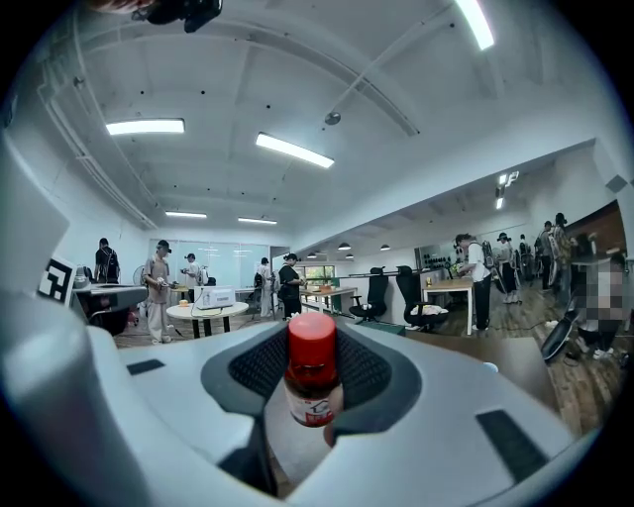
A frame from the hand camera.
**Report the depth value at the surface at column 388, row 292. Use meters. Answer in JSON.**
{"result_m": 2.52}

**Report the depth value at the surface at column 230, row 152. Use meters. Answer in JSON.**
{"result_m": 2.60}

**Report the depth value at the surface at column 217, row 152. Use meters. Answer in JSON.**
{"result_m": 2.51}

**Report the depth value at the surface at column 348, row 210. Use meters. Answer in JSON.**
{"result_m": 3.60}

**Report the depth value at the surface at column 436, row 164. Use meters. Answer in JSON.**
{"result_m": 1.81}

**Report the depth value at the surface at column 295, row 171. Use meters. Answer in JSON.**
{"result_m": 3.52}

